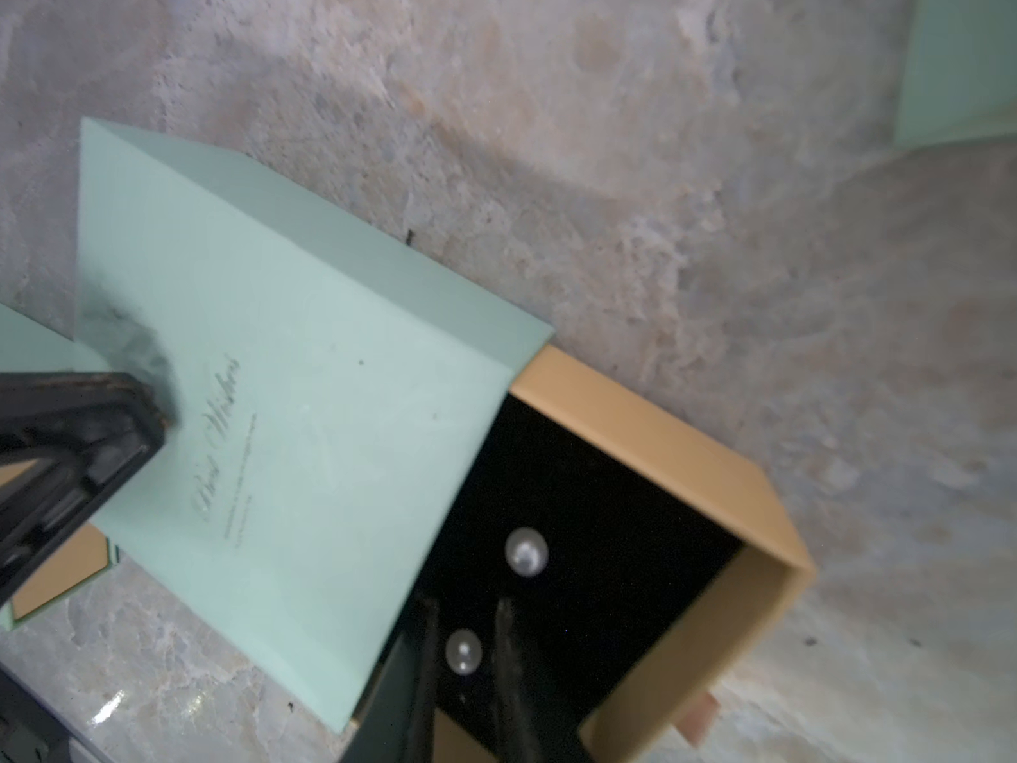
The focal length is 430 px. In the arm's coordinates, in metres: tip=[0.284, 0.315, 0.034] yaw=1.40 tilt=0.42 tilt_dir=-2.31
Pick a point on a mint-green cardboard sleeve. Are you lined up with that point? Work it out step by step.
Mint-green cardboard sleeve: at (332, 363)
Spot straight below the gripper: (473, 625)
Offset right in the image ≈ -0.022 m
Offset up in the image ≈ 0.056 m
Image right, in the arm's axes = (cos(yaw), sin(yaw)) = (cos(1.40), sin(1.40)) = (0.170, 0.985)
Image up, in the arm's axes = (-sin(yaw), cos(yaw)) = (-0.985, 0.170)
Move = offset right × image right + offset up × image up = -0.022 × (0.170, 0.985) + 0.056 × (-0.985, 0.170) = (-0.059, -0.012) m
Target = tip + move = (0.284, 0.315) + (-0.059, -0.012) = (0.225, 0.303) m
Distance to move = √((-0.059)² + (-0.012)²) = 0.060 m
Lined up (within 0.02 m)? 0.060 ≥ 0.02, so no
